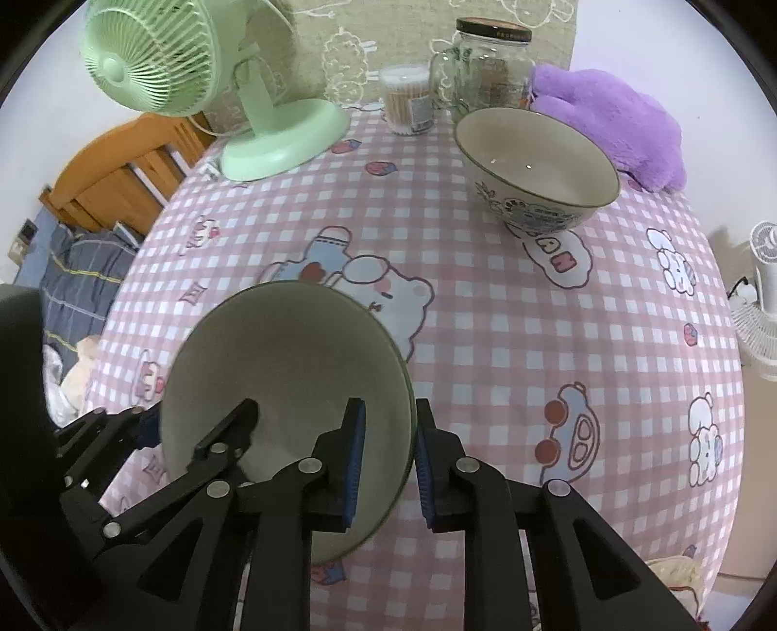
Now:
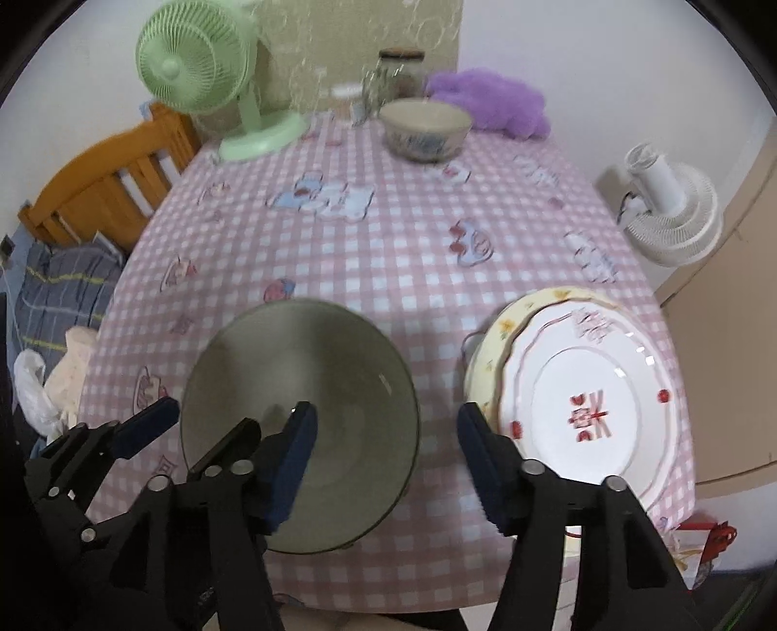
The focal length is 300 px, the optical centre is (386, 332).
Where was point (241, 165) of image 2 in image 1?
[241, 190]
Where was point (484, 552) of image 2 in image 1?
out of view
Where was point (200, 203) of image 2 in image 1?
[182, 255]
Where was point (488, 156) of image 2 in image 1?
[615, 223]
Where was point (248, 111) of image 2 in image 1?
[256, 104]
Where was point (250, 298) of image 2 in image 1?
hidden
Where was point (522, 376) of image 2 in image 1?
out of view
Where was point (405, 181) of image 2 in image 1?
[489, 274]
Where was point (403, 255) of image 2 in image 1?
hidden
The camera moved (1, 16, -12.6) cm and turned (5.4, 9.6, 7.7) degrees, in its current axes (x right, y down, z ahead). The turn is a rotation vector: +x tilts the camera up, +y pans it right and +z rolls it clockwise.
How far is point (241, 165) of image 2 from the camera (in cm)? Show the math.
Same point in image 1: (241, 190)
Lens distortion: too large to triangulate
Depth by eye ≈ 38.0 cm
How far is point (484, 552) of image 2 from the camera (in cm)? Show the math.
Same point in image 1: out of view, so can't triangulate
Depth by eye ≈ 16.4 cm
